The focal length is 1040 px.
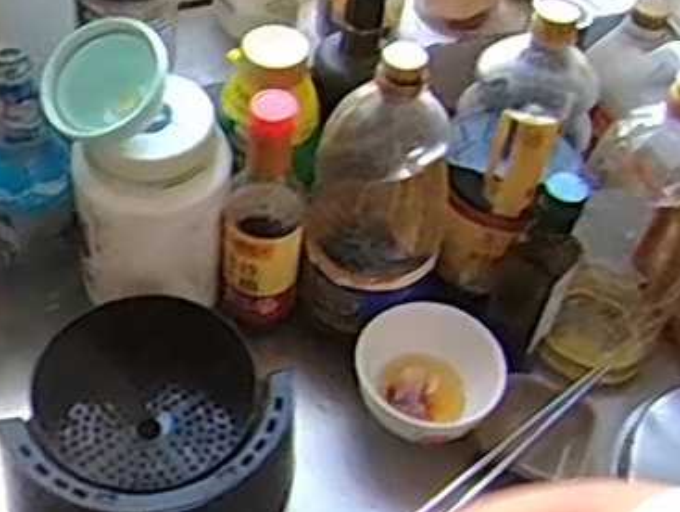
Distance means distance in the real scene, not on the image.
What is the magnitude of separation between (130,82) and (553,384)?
42.9cm

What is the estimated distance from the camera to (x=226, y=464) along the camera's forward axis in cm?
70.2

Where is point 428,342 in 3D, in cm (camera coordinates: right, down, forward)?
(7.2, 7.0, 86.1)

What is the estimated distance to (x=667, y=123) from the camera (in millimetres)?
764

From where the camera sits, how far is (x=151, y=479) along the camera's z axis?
30.26 inches

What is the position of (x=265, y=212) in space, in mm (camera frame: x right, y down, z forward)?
(-58, -34, 818)

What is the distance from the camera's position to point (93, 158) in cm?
77.0

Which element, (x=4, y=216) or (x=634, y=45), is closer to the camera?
(x=4, y=216)

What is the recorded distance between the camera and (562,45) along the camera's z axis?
758mm

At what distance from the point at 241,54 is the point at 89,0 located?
14.2 centimetres

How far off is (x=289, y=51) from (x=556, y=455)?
1.250 feet

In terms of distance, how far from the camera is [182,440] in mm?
785

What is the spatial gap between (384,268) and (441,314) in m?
0.061

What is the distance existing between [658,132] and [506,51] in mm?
128

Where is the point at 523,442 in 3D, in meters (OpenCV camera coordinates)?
(0.144, 0.147, 0.844)

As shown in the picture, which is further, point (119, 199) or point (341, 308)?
point (341, 308)

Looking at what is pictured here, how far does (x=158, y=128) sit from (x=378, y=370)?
0.912ft

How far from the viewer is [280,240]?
0.820 m

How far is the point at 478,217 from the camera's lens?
2.799ft

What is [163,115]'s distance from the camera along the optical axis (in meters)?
0.771

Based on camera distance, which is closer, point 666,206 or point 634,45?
point 666,206
